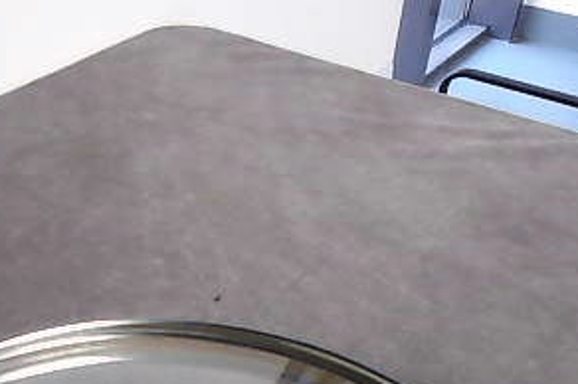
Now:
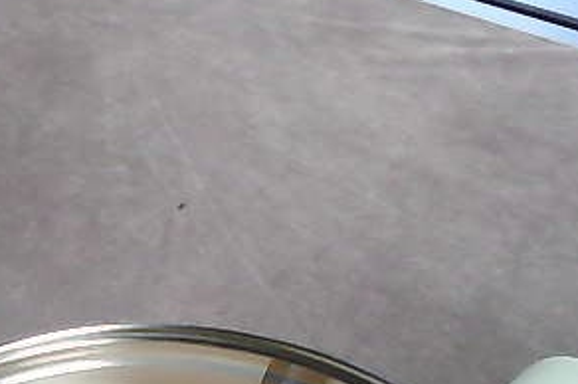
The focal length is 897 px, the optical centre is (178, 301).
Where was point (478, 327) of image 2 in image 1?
out of view
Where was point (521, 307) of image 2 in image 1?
out of view
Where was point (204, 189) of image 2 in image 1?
[239, 282]
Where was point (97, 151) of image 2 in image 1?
[136, 245]
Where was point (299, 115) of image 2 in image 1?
[331, 209]
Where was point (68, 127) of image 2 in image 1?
[107, 222]
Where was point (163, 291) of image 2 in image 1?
out of view
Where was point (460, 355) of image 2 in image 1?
out of view
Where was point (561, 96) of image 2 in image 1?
out of view
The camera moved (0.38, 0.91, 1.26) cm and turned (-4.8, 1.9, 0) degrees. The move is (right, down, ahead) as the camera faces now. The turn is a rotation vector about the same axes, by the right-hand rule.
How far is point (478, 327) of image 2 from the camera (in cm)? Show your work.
In image 1: out of view, so can't triangulate
Estimated depth ≈ 44.6 cm
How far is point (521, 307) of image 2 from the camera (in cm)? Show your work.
In image 1: out of view, so can't triangulate
Estimated depth ≈ 46.0 cm
